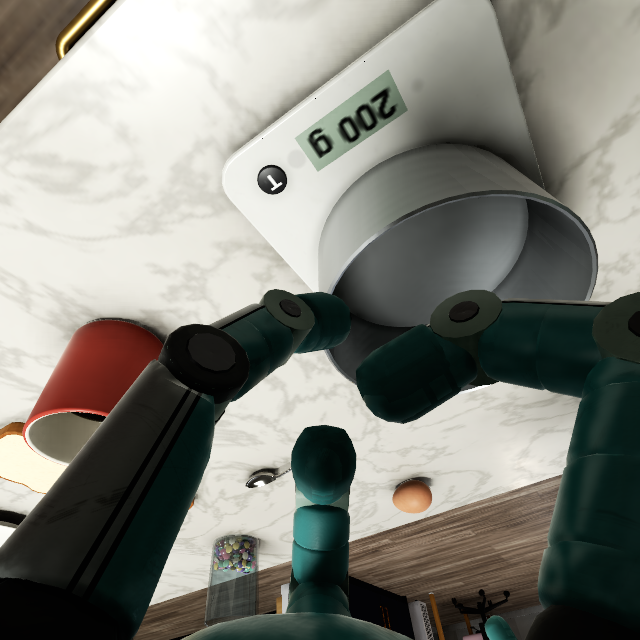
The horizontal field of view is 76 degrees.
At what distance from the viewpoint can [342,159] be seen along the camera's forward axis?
242 mm

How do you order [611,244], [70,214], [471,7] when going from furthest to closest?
[611,244] > [70,214] > [471,7]

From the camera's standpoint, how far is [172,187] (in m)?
0.264

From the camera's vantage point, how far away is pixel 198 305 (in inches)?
13.09

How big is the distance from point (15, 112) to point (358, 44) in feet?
0.630

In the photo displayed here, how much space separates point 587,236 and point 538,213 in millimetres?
56

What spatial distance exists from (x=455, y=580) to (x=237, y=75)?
5.361m

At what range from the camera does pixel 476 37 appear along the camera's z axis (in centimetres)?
20.6

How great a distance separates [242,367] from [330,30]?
8.14 inches

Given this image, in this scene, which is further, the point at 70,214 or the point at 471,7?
the point at 70,214

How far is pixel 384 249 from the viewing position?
0.936 ft

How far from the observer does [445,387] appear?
89mm

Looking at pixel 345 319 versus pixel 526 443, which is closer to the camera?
pixel 345 319

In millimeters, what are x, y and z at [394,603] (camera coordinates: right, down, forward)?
(800, 3043, 4404)

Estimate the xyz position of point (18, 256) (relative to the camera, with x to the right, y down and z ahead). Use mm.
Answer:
(-212, -45, 288)

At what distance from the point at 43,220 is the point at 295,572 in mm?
270

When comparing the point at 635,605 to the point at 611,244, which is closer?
the point at 635,605

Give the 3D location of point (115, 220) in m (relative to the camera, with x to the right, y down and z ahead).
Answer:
(-0.138, -0.067, 0.276)

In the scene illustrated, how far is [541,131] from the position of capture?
10.20 inches

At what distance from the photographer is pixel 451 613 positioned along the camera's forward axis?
18.328ft

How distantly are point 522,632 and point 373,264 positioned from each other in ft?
24.304

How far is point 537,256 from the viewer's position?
0.916ft

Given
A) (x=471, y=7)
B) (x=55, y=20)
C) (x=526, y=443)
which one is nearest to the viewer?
(x=471, y=7)
